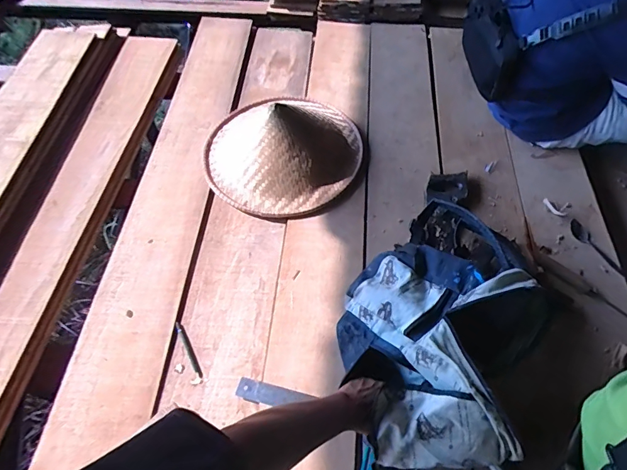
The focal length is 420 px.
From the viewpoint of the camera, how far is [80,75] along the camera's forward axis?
1355mm

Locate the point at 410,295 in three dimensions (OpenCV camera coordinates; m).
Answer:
(0.174, 0.108, 0.739)

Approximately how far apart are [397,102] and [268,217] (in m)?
0.527

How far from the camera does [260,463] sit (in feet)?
1.452

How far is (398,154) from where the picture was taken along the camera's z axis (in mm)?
1123

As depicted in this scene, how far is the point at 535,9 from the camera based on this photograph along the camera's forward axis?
884 mm

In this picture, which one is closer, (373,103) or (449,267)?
(449,267)

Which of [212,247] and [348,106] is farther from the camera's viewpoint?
[348,106]

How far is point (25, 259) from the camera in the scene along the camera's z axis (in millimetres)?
1070

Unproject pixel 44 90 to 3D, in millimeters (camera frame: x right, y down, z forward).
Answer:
(-756, -408, 1276)

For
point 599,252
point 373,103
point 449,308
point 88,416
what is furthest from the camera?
point 373,103

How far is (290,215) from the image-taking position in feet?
3.416

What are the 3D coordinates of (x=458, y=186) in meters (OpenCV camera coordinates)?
(0.362, -0.121, 1.029)

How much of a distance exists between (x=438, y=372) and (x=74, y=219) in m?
0.934

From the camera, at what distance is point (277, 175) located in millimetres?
1038

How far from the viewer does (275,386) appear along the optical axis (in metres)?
0.818

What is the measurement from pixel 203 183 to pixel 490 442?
83.9 centimetres

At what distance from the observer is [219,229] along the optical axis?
1033 mm

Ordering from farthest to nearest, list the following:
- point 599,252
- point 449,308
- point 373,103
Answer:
point 373,103
point 599,252
point 449,308

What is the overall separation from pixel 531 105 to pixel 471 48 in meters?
0.209

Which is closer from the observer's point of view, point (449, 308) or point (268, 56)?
point (449, 308)

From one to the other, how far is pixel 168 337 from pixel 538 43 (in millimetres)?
999

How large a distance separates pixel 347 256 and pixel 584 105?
69.4 cm
